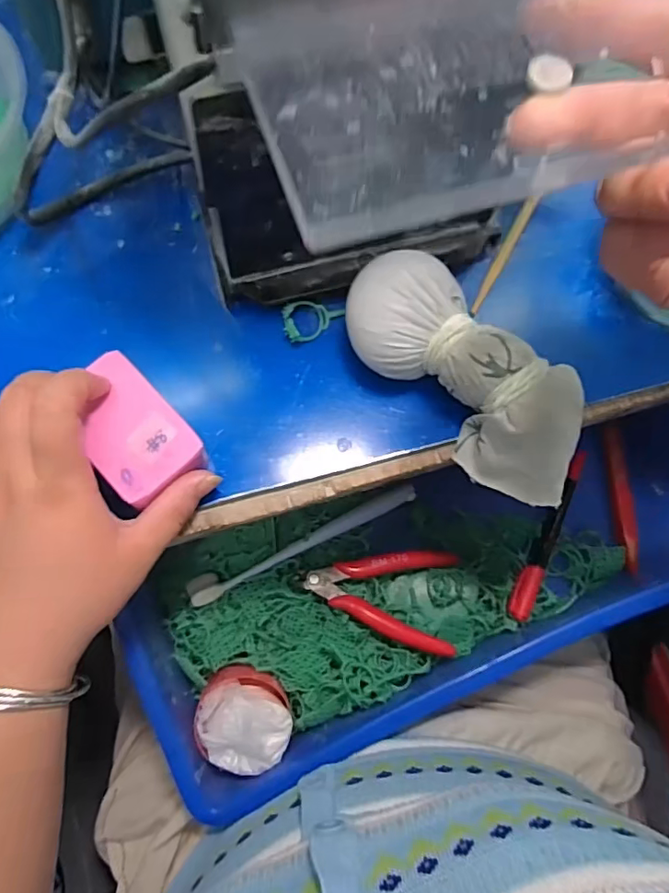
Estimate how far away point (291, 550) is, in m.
0.40
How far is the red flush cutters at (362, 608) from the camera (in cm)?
40.1
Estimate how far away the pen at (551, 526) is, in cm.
41.6
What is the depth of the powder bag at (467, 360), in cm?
27.1
